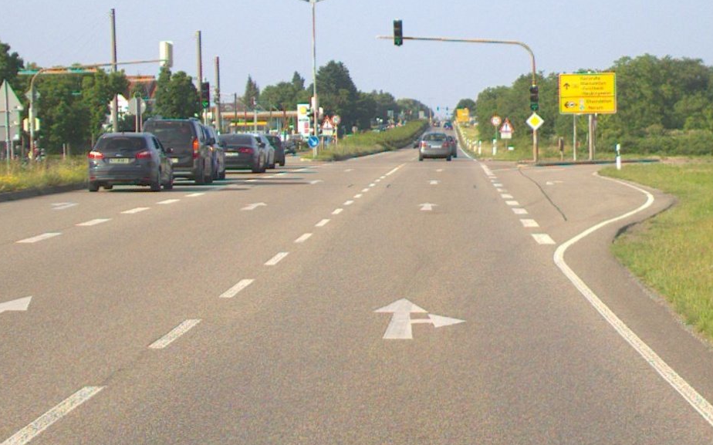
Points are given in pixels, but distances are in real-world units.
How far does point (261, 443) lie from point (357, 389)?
8.71 feet

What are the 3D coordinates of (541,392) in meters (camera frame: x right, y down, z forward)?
(1.07, 0.98, 15.36)

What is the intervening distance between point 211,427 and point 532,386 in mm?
2896

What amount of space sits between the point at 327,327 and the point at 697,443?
25.3ft

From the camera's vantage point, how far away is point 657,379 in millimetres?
16277

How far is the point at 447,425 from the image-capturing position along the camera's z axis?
1361cm

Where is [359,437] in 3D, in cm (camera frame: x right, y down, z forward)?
(2, 105, 1298)

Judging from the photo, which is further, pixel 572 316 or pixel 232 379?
pixel 572 316

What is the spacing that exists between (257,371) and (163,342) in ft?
7.50

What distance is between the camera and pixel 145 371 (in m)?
16.6

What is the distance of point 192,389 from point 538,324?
5870 millimetres

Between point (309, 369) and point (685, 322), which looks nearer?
point (309, 369)

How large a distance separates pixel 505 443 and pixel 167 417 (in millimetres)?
2047

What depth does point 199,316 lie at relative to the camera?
21.3 meters

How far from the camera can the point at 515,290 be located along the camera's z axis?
25.0m

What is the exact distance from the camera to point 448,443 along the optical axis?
12794mm

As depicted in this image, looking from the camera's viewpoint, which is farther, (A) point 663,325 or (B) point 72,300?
(B) point 72,300

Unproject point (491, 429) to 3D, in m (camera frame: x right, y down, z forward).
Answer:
(0.69, 1.04, 13.35)

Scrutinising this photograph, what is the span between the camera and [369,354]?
17688 mm

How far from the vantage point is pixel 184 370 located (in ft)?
54.1

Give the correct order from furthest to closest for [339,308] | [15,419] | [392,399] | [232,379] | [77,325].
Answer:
1. [339,308]
2. [77,325]
3. [232,379]
4. [392,399]
5. [15,419]

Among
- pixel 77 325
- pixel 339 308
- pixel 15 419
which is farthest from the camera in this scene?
pixel 339 308

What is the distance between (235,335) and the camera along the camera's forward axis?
759 inches
